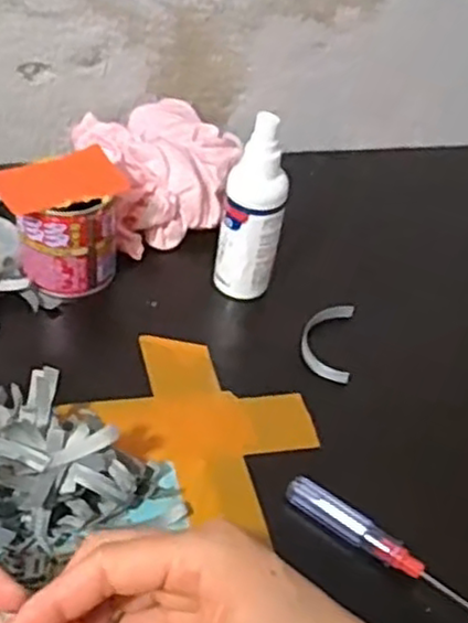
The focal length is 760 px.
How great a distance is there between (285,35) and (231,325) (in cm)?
23.8

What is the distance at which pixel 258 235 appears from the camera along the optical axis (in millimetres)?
497

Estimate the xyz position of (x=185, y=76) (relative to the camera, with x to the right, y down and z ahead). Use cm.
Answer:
(-3.9, -18.5, 61.8)

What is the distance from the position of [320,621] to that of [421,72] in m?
0.521

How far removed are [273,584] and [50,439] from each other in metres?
0.172

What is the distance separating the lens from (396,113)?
2.234 feet

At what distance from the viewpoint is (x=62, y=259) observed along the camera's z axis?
0.495m

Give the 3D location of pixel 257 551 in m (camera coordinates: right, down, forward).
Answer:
(0.008, 0.086, 0.266)

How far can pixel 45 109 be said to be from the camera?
1.987ft

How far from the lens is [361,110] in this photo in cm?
67.1

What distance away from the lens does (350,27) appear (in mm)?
624

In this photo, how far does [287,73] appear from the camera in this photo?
636 mm

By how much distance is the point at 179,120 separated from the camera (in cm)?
60.3

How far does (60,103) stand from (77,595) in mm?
443

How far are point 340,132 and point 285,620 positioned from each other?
504 millimetres

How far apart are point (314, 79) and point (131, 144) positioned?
177 millimetres

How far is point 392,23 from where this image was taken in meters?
0.629

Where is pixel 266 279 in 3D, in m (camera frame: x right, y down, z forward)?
(0.022, -0.021, 0.532)
